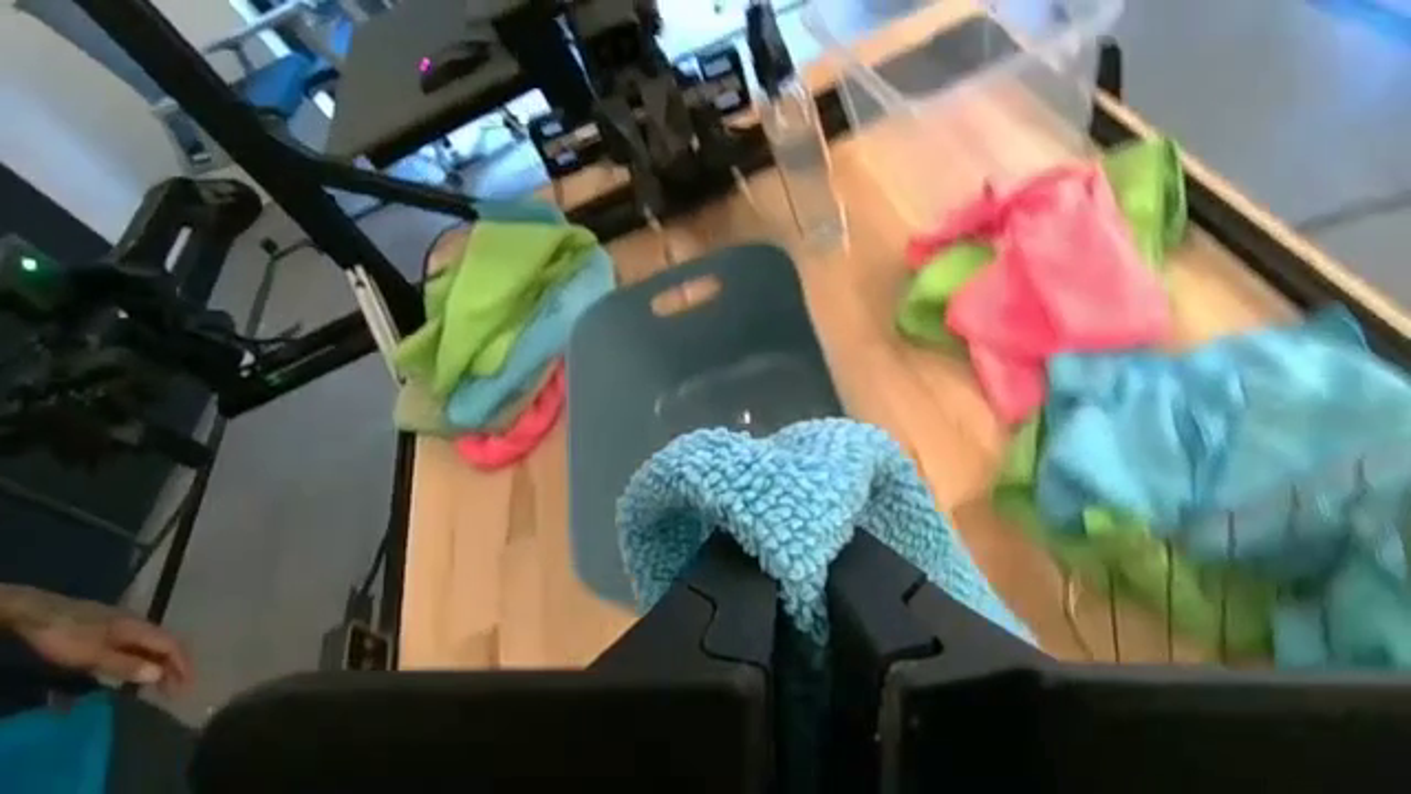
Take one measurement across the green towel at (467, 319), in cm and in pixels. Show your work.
True span ≈ 19.7 cm
Opposite edges: (419, 380), (544, 223)
Span in the image = √((544 - 419)² + (380 - 223)²) = 201 px
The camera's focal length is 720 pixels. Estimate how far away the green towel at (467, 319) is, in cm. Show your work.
Depth = focal length · true span / span in the image = 720 · 19.7 / 201 = 70.6 cm
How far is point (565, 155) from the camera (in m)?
0.616
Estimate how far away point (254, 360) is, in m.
0.893
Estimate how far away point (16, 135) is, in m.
2.418
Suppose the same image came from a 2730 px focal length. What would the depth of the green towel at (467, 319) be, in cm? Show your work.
Depth = focal length · true span / span in the image = 2730 · 19.7 / 201 = 267.6 cm
